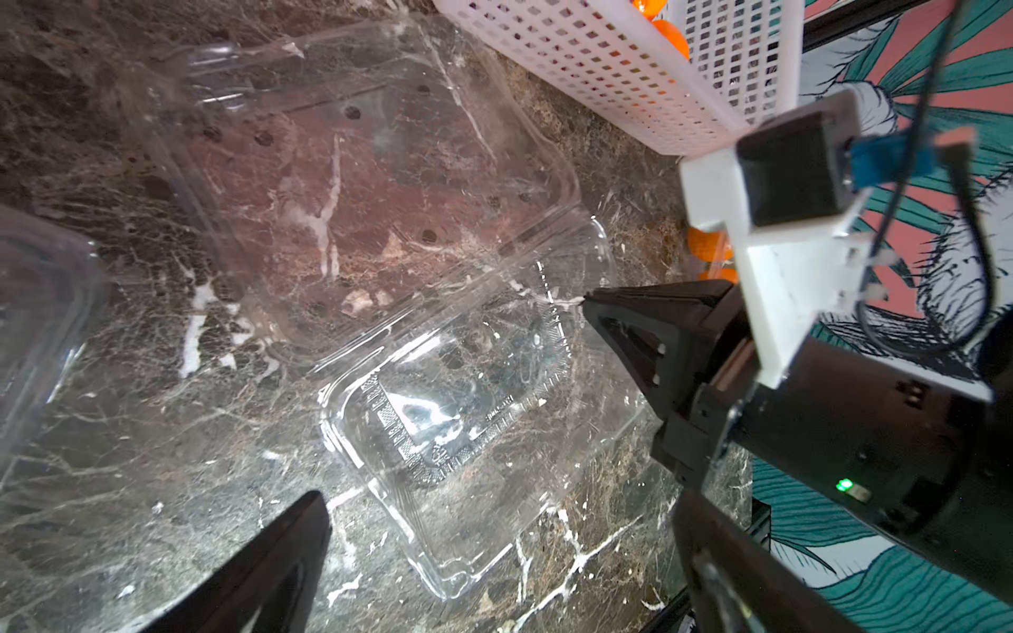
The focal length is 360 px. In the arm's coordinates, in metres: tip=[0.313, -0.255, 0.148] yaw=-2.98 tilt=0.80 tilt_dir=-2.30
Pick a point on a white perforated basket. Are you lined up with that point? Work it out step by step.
White perforated basket: pixel (592, 47)
Spot straight below the gripper: (351, 404)
Gap right in the image ≈ 0.117 m
Gap up in the image ≈ 0.194 m
Image right, in the arm's axes = (cos(yaw), sin(yaw)) = (cos(-2.98), sin(-2.98)) = (-0.987, -0.161)
Image up, in the arm's axes = (-sin(yaw), cos(yaw)) = (0.161, -0.987)
Move = gap right × image right + gap up × image up = 0.117 × (-0.987, -0.161) + 0.194 × (0.161, -0.987) = (-0.084, -0.210) m
New position = tip + move = (0.313, -0.255) + (-0.084, -0.210) = (0.229, -0.465) m
Length of the move = √((-0.084)² + (-0.210)²) = 0.226 m
Lined up (within 0.02 m)? 0.226 ≥ 0.02, so no
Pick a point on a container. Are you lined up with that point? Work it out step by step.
Container: pixel (381, 199)
Spot straight below the gripper: (351, 404)
Gap right in the image ≈ 0.016 m
Gap up in the image ≈ 0.108 m
Image right, in the arm's axes = (cos(yaw), sin(yaw)) = (cos(-2.98), sin(-2.98)) = (-0.987, -0.161)
Image up, in the arm's axes = (-sin(yaw), cos(yaw)) = (0.161, -0.987)
Move = gap right × image right + gap up × image up = 0.016 × (-0.987, -0.161) + 0.108 × (0.161, -0.987) = (0.002, -0.109) m
New position = tip + move = (0.313, -0.255) + (0.002, -0.109) = (0.315, -0.364) m
Length of the move = √(0.002² + (-0.109)²) = 0.109 m
Lined up (within 0.02 m)? 0.109 ≥ 0.02, so no
